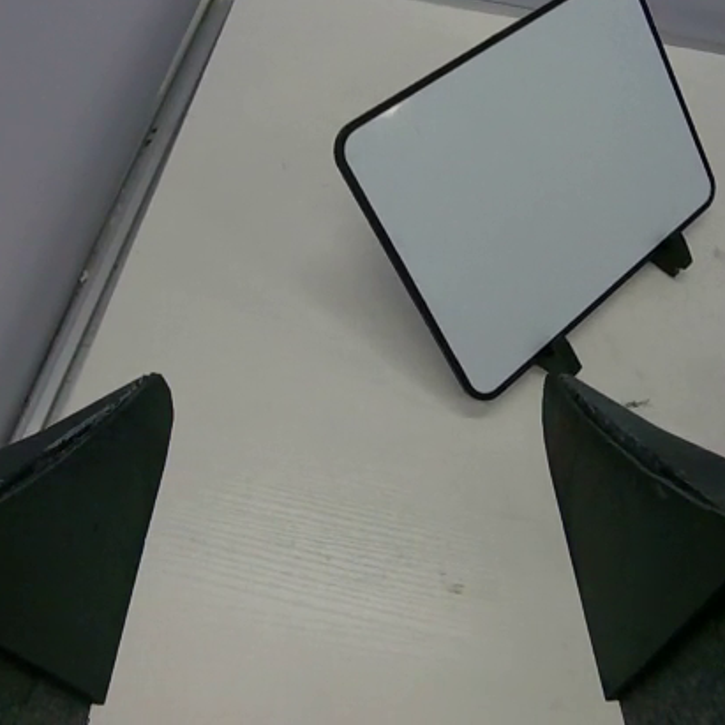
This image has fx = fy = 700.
Along the line the hand is pointing, how far ahead of the fingertips does the whiteboard at (530, 173) lie? Report lengths in mm. Roughly is fine.
301
Figure out whether the whiteboard at (530, 173) lies left or right of the hand.
right
